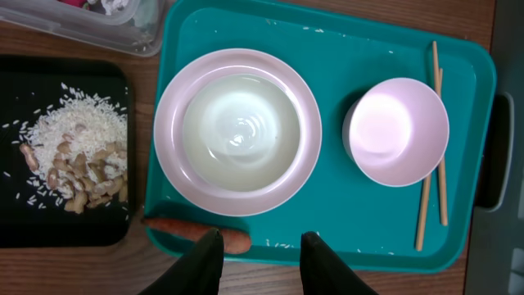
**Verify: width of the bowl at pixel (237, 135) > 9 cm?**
yes

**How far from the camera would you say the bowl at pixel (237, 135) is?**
30.8 cm

